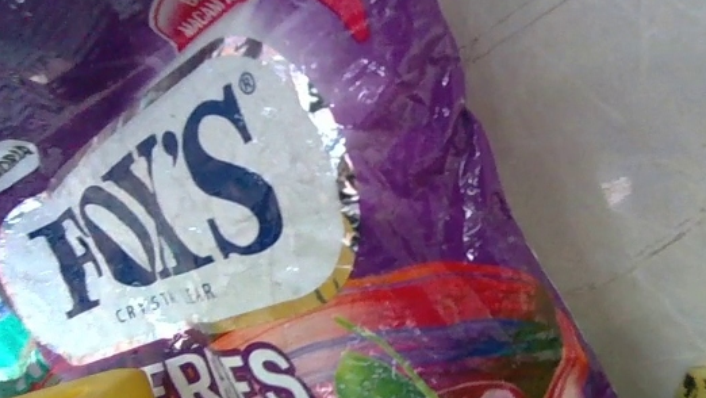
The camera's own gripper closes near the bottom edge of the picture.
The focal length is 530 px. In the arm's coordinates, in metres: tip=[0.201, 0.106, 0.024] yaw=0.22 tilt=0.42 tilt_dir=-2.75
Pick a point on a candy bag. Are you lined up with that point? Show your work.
Candy bag: pixel (244, 203)
Where the gripper would land: (416, 396)
Error right in the picture ~ -0.016 m
Error up in the picture ~ 0.043 m
Picture right, in the arm's axes = (cos(yaw), sin(yaw)) = (cos(0.22), sin(0.22)) = (0.976, 0.218)
Picture up, in the arm's axes = (-sin(yaw), cos(yaw)) = (-0.218, 0.976)
Move = error right * picture right + error up * picture up = -0.016 * (0.976, 0.218) + 0.043 * (-0.218, 0.976) = (-0.025, 0.038) m
New position = tip + move = (0.201, 0.106) + (-0.025, 0.038) = (0.176, 0.144) m
Length of the move = sqrt((-0.025)**2 + 0.038**2) = 0.045 m
Lined up (within 0.02 m)? 0.045 >= 0.02, so no
